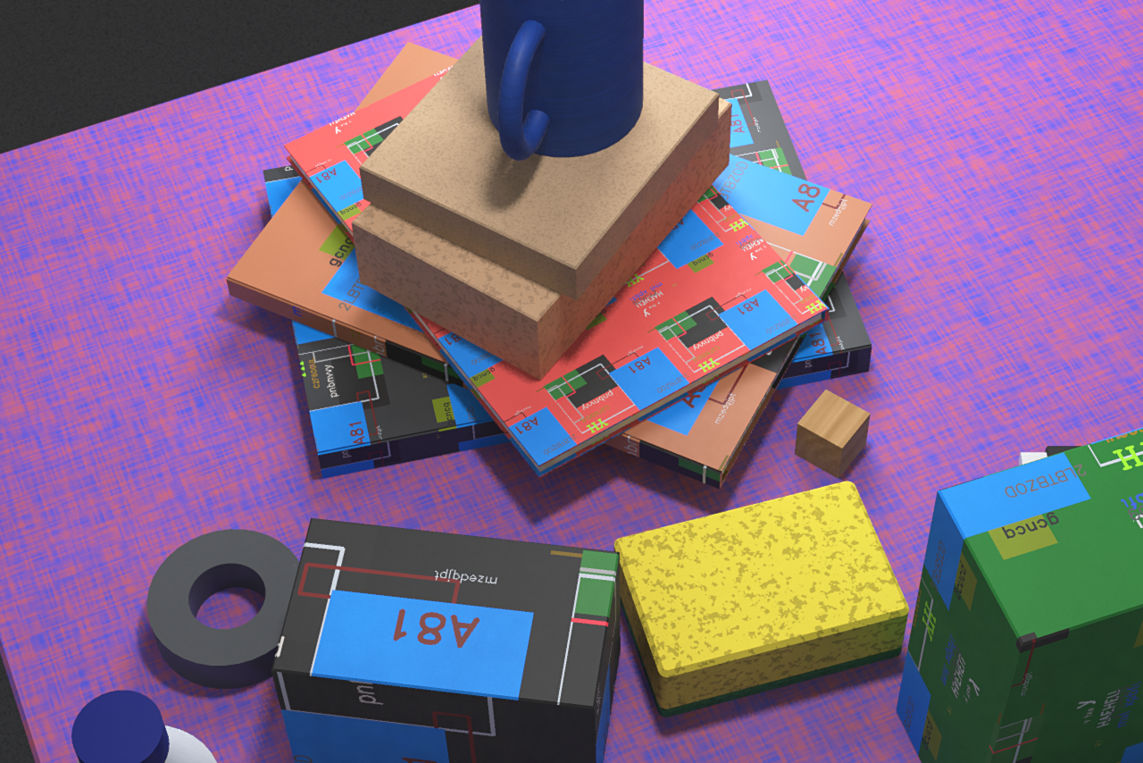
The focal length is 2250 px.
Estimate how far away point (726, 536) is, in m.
0.923
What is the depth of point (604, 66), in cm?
92.3
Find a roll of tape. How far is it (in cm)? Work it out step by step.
Position in the image: (209, 576)
Edge pixels: (198, 684), (235, 529)
Apparent size = sqrt((235 - 198)^2 + (684 - 529)^2) = 159 px
Actual size: about 6.8 cm
Distance = focal length * actual size / apparent size = 2250 * 6.8 / 159 = 96.2 cm
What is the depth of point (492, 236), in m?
0.940
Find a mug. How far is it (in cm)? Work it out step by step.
Position in the image: (563, 73)
Edge pixels: (485, 80), (643, 80)
Apparent size = 643 - 485 = 158 px
Actual size: about 6.7 cm
Distance = focal length * actual size / apparent size = 2250 * 6.7 / 158 = 95.4 cm
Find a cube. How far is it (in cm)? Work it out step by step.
Position in the image: (831, 433)
Edge pixels: (814, 465), (849, 402)
Apparent size = sqrt((849 - 814)^2 + (465 - 402)^2) = 72 px
Actual size: about 3.2 cm
Distance = focal length * actual size / apparent size = 2250 * 3.2 / 72 = 100.0 cm
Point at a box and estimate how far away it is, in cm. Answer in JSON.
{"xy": [447, 649], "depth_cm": 84.7}
